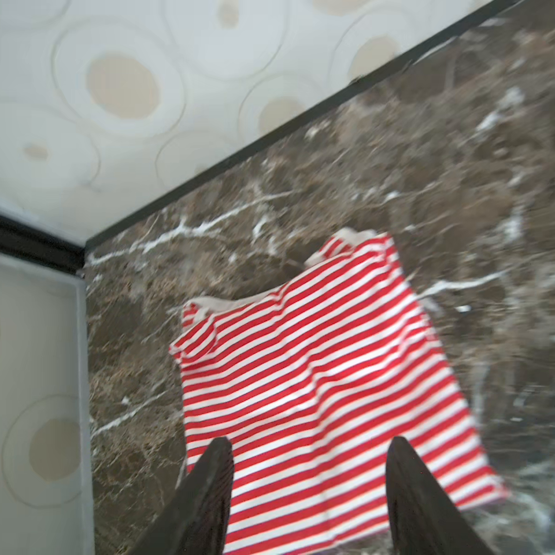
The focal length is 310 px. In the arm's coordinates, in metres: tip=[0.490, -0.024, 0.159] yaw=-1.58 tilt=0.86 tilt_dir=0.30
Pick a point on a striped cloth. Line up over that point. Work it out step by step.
Striped cloth: at (317, 371)
Spot straight below the gripper: (368, 425)
Error right in the picture ≈ -0.038 m
Error up in the picture ≈ 0.034 m
Picture right, in the arm's axes = (cos(yaw), sin(yaw)) = (cos(-1.58), sin(-1.58)) = (-0.009, -1.000)
Picture up, in the arm's axes = (-sin(yaw), cos(yaw)) = (1.000, -0.009)
Move = error right × picture right + error up × picture up = -0.038 × (-0.009, -1.000) + 0.034 × (1.000, -0.009) = (0.034, 0.038) m
New position = tip + move = (0.490, -0.024) + (0.034, 0.038) = (0.524, 0.014) m
Distance to move = √(0.034² + 0.038²) = 0.051 m
Lined up before moving (within 0.02 m)? 0.051 ≥ 0.02, so no
